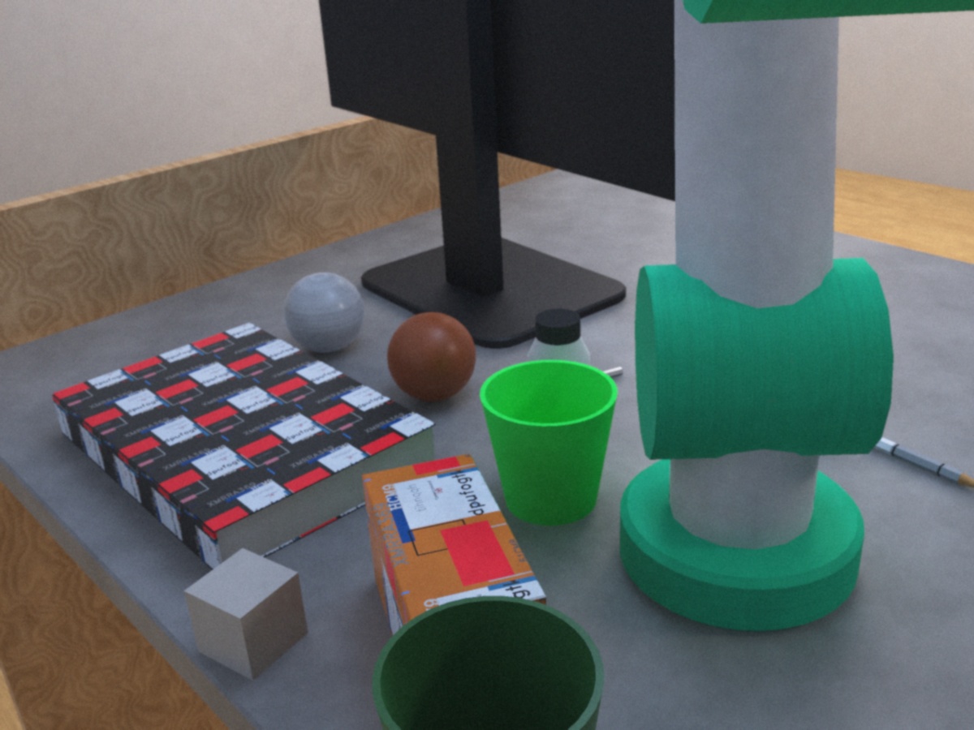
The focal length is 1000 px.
farthest of the ball @ x=324, y=312 and the book @ x=240, y=440 - The ball
the cube @ x=247, y=612 observed depth - 0.494 metres
camera range to the spot at x=379, y=390 - 0.779 metres
the spot at x=506, y=203 distance from lens - 1.178 metres
